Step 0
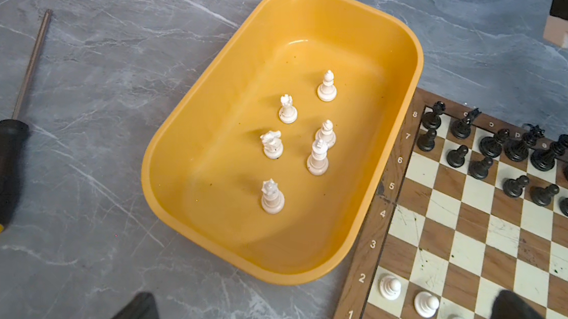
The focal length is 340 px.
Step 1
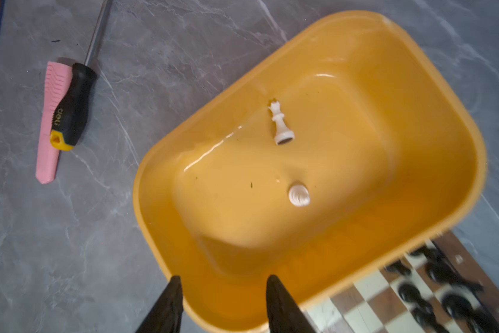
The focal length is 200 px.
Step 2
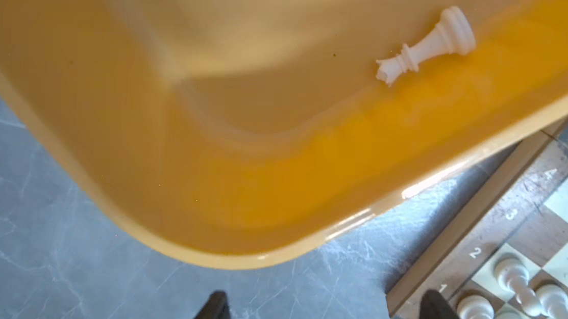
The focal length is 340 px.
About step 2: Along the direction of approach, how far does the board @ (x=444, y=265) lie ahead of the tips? About 0.063 m.
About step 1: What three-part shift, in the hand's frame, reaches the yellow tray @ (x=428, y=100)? Right 0.151 m, up 0.067 m and forward 0.090 m.
